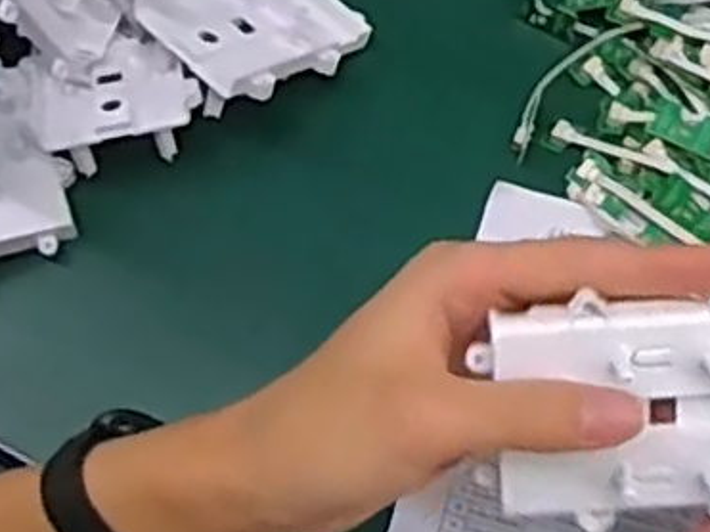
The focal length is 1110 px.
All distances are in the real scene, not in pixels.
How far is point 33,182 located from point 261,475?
0.21m

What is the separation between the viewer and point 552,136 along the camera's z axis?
0.47 metres

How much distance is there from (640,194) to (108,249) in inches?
8.74

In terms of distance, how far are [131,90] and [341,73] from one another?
90 millimetres

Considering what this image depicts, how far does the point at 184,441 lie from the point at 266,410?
0.03m

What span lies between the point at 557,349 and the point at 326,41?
0.22 m

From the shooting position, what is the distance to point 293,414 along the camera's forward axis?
316mm

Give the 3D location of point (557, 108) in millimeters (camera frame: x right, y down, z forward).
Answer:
(86, -67, 469)

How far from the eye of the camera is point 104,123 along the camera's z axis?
1.496 feet

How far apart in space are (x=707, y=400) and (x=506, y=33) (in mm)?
249

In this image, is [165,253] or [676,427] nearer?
[676,427]

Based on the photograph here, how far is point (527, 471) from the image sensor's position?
311 mm

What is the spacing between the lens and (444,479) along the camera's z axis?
405 millimetres

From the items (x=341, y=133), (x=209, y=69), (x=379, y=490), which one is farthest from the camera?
(x=341, y=133)

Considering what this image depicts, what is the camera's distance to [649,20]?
47.2 cm

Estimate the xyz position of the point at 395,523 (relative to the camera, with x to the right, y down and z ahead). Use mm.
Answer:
(15, 94, 403)

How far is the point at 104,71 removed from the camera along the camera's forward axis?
0.48 meters

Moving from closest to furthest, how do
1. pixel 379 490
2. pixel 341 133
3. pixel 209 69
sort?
pixel 379 490 → pixel 209 69 → pixel 341 133

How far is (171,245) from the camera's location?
47.9cm

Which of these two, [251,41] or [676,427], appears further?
[251,41]

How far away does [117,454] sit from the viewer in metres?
0.34

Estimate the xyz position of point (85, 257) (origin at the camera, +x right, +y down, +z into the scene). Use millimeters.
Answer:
(-111, -3, 475)
